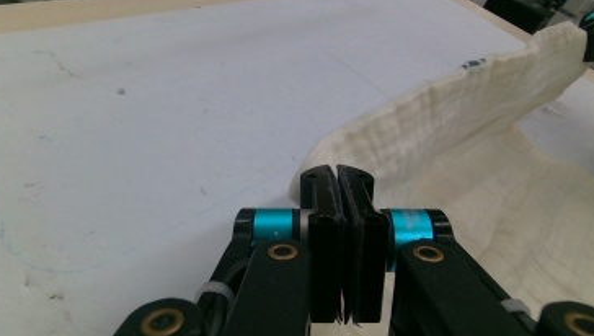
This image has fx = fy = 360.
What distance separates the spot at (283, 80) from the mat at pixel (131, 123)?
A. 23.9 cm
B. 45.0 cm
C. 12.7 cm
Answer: C.
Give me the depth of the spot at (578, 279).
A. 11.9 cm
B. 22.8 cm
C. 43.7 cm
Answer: B.
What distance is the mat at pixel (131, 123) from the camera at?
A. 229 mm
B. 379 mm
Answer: A.
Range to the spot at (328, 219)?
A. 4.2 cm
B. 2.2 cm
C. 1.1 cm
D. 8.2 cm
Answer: D.
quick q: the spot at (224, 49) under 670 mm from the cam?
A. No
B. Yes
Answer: B.
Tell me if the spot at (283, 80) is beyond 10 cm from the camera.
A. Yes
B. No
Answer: A.
